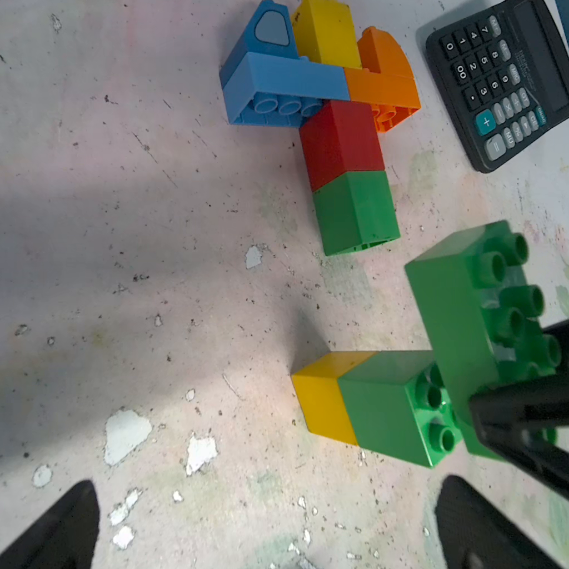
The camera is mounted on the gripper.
Question: To reach the yellow brick at (323, 26) starting at the calculator, which would be the wrong way to move in the image, left or right?
Answer: Right.

Question: In a camera frame with z pointing forward, is the z-offset from the calculator to the yellow brick at (323, 26) positive or negative?
Answer: Negative.

Question: Advising a photographer using on-camera flash on two matching objects: which risks being underexposed, the calculator or the long green brick at (353, 201)?
Answer: The calculator.

Question: Which side of the calculator, left or right from the camera's view, can a gripper come in from sideways with no risk of bumping the long green brick at (353, 201)?
Answer: Right.

